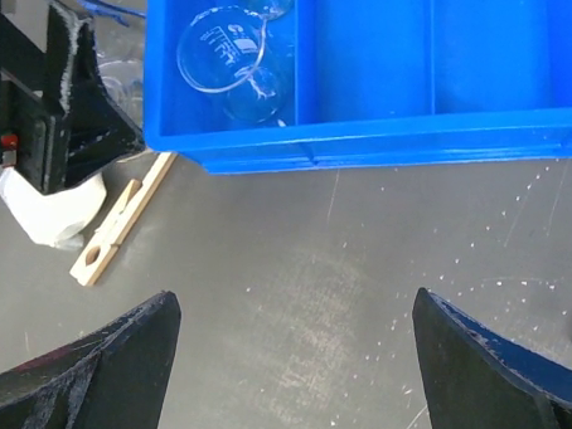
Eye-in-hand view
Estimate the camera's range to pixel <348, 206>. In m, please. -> 0.355
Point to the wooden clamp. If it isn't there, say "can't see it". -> <121, 223>
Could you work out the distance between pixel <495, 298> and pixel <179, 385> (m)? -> 0.236
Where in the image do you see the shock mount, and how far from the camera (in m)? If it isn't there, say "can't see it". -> can't see it
